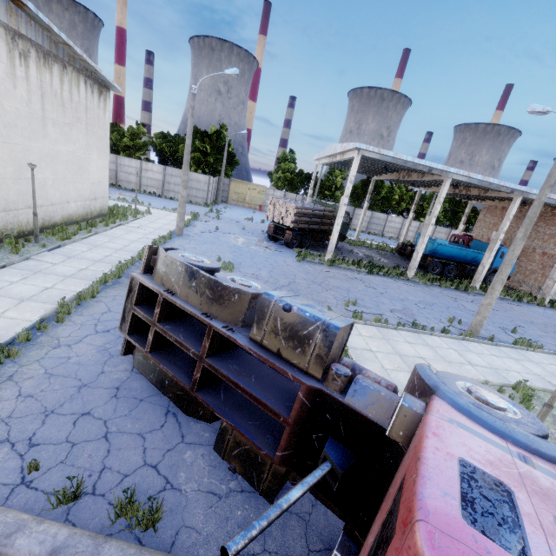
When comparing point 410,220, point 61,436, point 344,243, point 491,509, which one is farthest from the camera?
point 410,220

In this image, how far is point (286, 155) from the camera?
5678cm

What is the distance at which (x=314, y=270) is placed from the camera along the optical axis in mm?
18094

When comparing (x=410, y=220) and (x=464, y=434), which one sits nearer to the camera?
(x=464, y=434)

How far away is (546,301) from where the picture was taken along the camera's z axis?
79.3ft

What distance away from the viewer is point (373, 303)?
47.6ft

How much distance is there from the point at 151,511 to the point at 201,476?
0.81 meters

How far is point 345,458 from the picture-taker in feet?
11.6

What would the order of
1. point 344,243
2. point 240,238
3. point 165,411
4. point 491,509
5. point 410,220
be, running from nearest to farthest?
point 491,509 → point 165,411 → point 240,238 → point 344,243 → point 410,220

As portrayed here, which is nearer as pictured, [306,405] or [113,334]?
[306,405]

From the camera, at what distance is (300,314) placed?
420cm

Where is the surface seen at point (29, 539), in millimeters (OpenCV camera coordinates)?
(-2826, 2985, 3168)

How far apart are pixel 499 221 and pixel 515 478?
123ft

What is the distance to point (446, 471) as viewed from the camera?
1.88m

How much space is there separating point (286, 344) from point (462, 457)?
2.59 metres

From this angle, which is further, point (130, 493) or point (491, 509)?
point (130, 493)

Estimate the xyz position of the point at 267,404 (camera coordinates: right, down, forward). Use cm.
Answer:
(-17, 193, 425)

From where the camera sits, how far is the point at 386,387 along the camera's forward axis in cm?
394

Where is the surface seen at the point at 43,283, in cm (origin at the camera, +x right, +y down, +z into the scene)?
(-780, 19, 927)

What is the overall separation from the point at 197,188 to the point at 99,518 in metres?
35.7

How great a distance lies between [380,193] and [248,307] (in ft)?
169

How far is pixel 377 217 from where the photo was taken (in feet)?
155

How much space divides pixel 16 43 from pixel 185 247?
10354 millimetres
